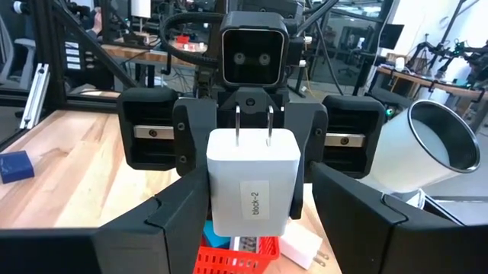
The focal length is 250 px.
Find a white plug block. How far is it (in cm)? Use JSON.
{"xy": [253, 167], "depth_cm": 9.6}
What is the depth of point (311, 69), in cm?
491.8
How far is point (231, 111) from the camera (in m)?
0.179
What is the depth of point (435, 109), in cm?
35.5
